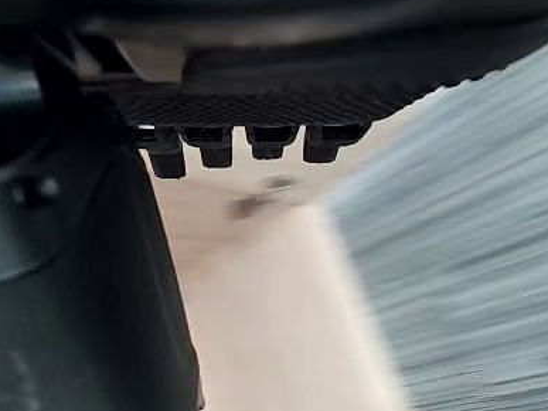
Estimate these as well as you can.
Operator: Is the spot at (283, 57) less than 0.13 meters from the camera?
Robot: Yes.
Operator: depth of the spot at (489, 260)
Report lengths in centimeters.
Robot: In this image, the depth of the spot at (489, 260) is roughly 58.4 centimeters.
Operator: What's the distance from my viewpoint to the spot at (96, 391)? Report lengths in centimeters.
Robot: The estimated depth of the spot at (96, 391) from the camera is 5.8 centimeters.
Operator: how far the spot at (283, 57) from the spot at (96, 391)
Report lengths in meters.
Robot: The actual distance between the spot at (283, 57) and the spot at (96, 391) is close to 0.053 meters.
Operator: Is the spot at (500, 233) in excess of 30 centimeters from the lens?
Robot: Yes.
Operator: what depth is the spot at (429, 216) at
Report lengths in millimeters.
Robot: The spot at (429, 216) has a depth from the camera of 638 millimeters.
